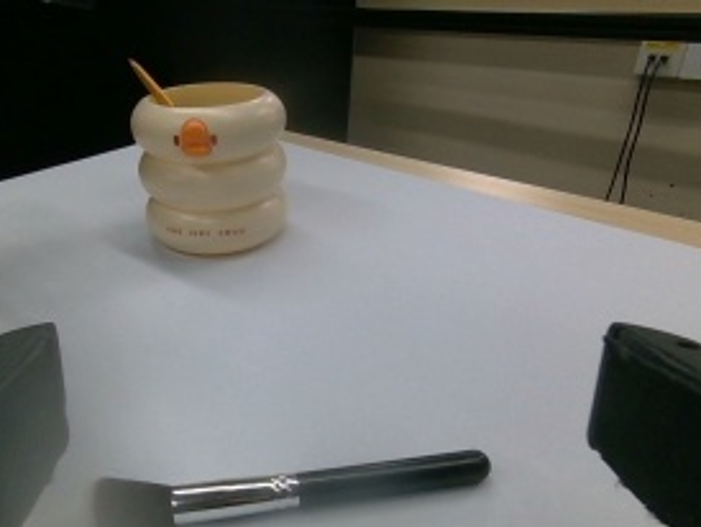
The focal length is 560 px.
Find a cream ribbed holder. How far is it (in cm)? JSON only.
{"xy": [213, 162], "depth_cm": 34.0}
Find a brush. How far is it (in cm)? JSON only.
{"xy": [144, 507], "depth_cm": 20.6}
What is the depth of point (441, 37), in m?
1.453
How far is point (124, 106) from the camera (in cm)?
93.6
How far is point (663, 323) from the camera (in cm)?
28.8
